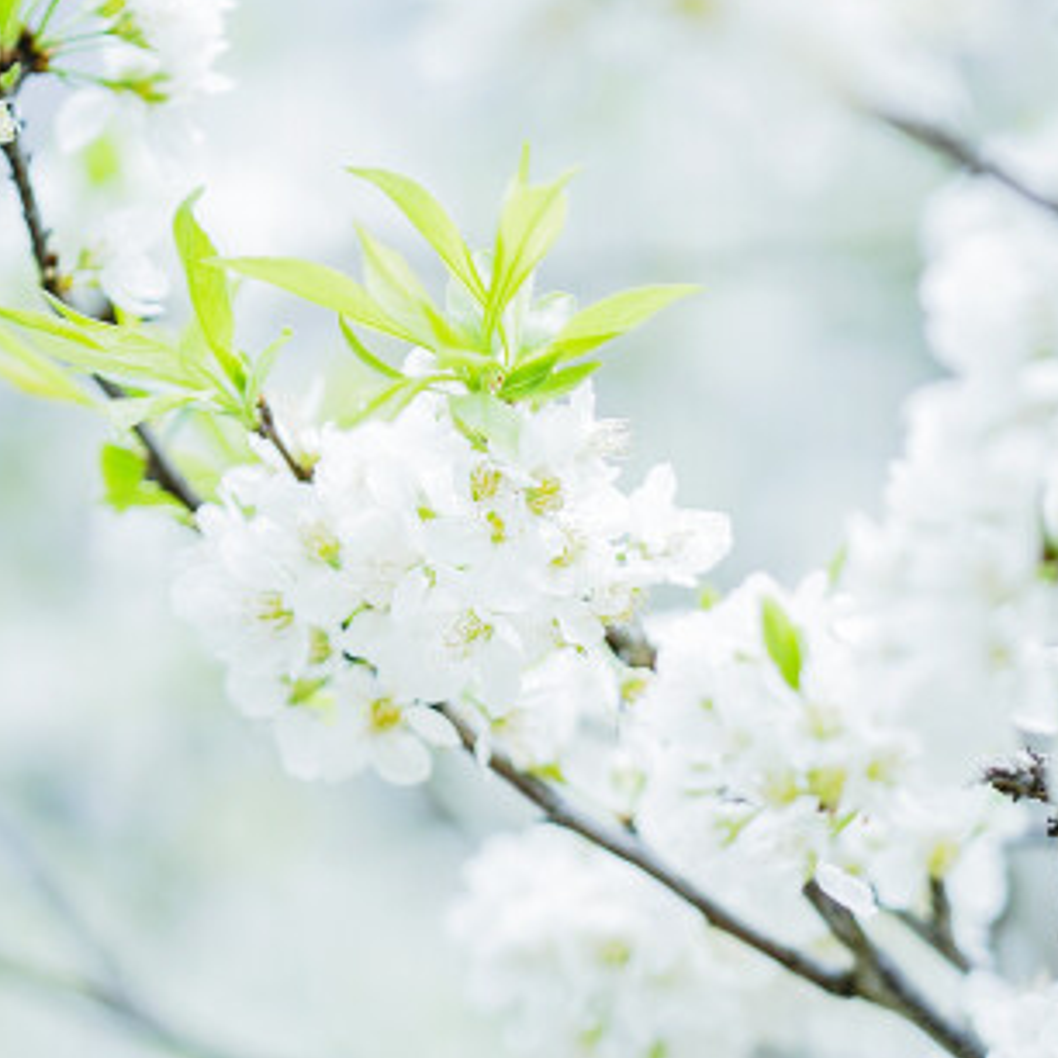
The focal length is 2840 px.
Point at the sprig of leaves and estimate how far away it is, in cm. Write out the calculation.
Location: (471, 299)
Edges: (233, 267), (686, 295)
Size in pixels = sqrt((686 - 233)^2 + (295 - 267)^2) = 454 px
True size ≈ 6.3 cm
Depth = focal length * true size / size in pixels = 2840 * 6.3 / 454 = 39.4 cm
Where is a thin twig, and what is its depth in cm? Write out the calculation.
Location: (98, 312)
Edges: (1, 146), (191, 513)
Size in pixels = sqrt((191 - 1)^2 + (513 - 146)^2) = 413 px
True size ≈ 6.2 cm
Depth = focal length * true size / size in pixels = 2840 * 6.2 / 413 = 42.6 cm
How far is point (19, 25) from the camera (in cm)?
41.7
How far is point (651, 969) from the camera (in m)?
0.510
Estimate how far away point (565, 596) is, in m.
0.394
